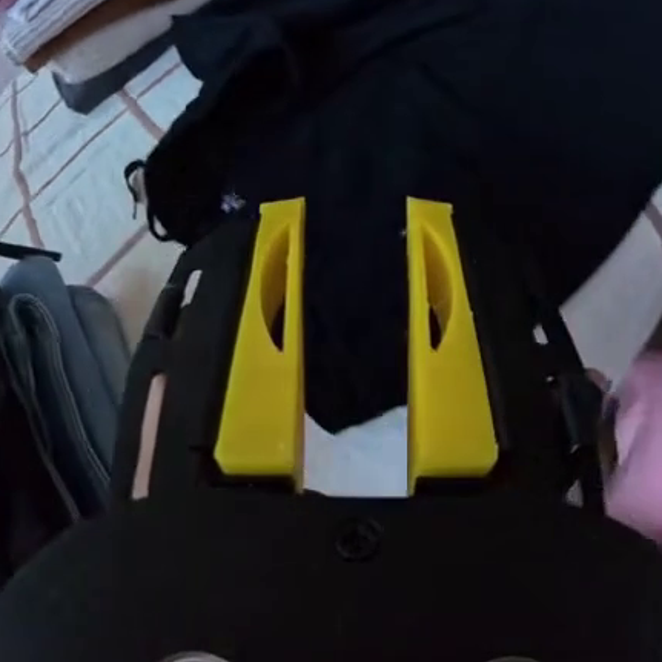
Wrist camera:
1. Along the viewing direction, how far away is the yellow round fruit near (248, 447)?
yellow round fruit not found
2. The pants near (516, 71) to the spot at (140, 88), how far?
around 21.0 inches
